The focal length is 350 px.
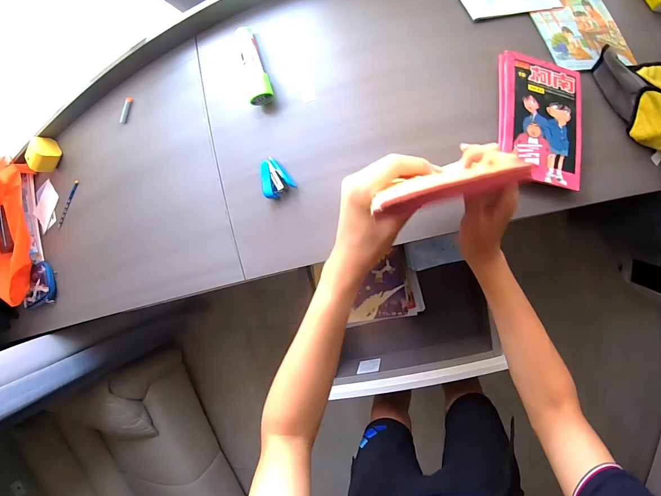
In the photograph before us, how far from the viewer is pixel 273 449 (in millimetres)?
350

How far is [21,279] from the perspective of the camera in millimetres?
644

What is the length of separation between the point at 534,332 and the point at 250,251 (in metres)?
0.433

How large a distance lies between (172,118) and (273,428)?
1.799 feet

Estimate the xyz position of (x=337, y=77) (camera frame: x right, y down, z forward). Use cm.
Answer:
(1.1, -27.8, 51.7)

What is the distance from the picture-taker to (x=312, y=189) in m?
0.526

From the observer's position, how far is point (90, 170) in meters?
0.630

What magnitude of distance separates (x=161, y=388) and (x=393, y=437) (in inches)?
42.86

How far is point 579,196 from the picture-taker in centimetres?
42.9

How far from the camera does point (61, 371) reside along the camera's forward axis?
2.322 ft

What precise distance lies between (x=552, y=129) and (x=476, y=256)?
0.240 m

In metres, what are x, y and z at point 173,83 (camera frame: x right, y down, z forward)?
(-0.299, -0.321, 0.564)

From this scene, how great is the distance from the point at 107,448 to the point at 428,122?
198.4cm

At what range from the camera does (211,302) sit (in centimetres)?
148.1

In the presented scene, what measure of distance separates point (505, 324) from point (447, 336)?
41.9cm

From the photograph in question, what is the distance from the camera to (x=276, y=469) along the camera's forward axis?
32.0cm

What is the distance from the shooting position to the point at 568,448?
25.8 centimetres

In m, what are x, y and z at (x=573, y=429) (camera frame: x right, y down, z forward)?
(0.265, 0.190, 0.267)
